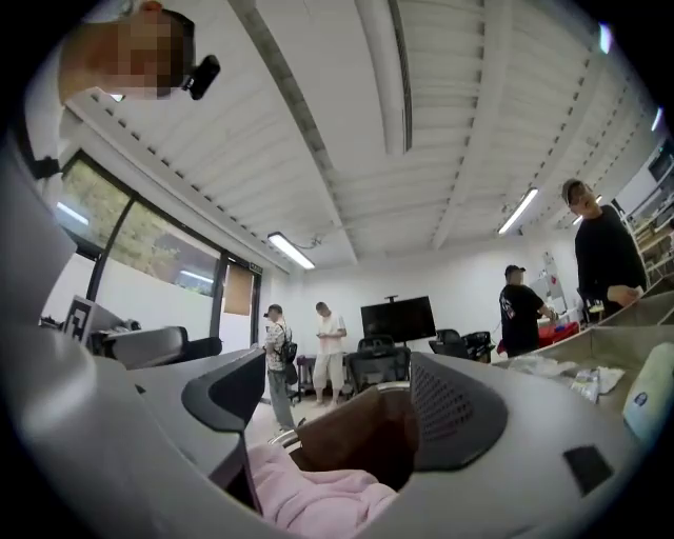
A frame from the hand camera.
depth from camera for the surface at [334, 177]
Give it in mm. 1716 millimeters
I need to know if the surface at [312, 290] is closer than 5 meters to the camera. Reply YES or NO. YES
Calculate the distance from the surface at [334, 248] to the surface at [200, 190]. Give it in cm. 241.1 centimeters
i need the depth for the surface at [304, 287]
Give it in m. 3.776 meters
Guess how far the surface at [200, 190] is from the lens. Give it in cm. 150.2 centimeters
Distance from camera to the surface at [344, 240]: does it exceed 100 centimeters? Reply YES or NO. YES
